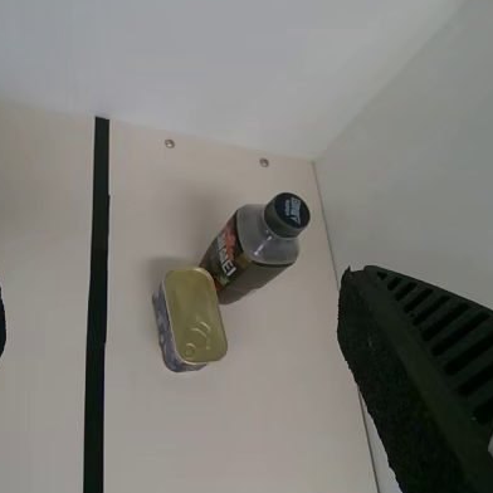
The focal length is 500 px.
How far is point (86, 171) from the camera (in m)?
0.581
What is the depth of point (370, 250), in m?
0.608
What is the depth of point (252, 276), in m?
0.490
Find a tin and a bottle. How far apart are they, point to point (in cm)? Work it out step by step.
Tin: pixel (195, 321), depth ≈ 49.3 cm
Bottle: pixel (244, 244), depth ≈ 46.8 cm
Difference in the image plane ≈ 8.9 cm
Depth difference = 49.3 − 46.8 = 2.5 cm
Distance = √(difference in the image plane² + depth difference²) = √(8.9² + 2.5²) = 9.2 cm
